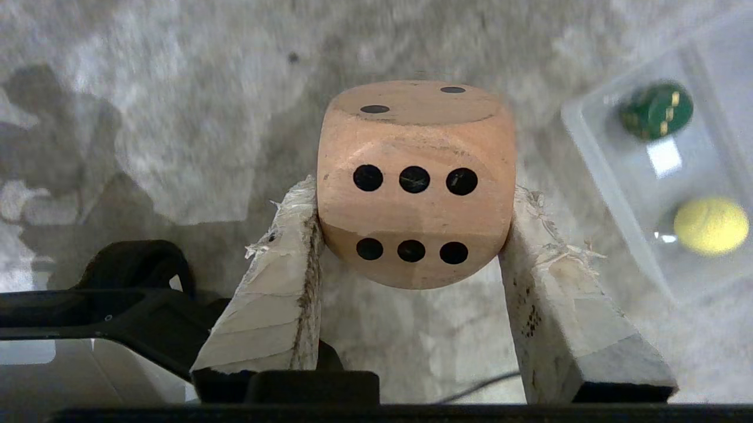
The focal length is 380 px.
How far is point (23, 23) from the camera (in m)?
0.469
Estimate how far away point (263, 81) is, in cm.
45.6
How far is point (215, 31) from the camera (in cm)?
44.8
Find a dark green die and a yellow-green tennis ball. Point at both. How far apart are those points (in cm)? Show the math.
Dark green die: at (655, 110), depth ~ 39.2 cm
Yellow-green tennis ball: at (710, 226), depth ~ 43.0 cm
Gap in the image plane ~ 15.4 cm
Depth gap = 43.0 - 39.2 = 3.8 cm
Straight-line distance = sqrt(gap in the image plane**2 + depth gap**2) = sqrt(15.4**2 + 3.8**2) = 15.9 cm
